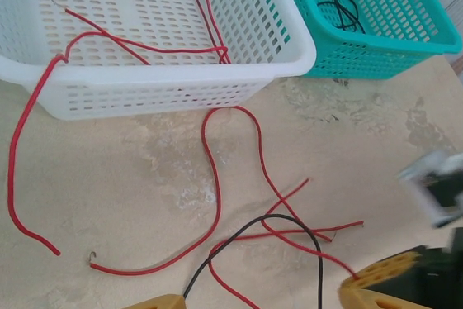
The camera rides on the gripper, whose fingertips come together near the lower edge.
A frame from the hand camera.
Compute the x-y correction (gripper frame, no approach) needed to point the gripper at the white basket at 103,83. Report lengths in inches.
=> left 4.0 inches, up 1.7 inches
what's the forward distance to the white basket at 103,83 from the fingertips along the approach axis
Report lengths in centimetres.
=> 14.3 centimetres
